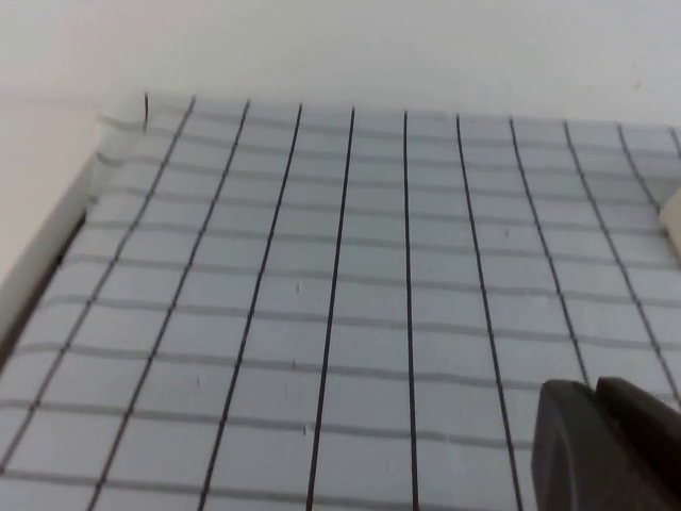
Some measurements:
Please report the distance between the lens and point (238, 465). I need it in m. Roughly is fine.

It's 0.31 metres away.

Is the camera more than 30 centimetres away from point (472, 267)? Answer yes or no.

Yes

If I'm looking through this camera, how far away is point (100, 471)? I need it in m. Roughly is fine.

About 0.31 metres from the camera.

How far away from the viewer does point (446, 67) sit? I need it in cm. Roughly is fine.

The camera is 58 centimetres from point (446, 67).

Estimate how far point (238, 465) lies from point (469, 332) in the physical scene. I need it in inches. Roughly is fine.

The distance is about 6 inches.

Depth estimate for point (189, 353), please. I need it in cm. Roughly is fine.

Depth: 37 centimetres.

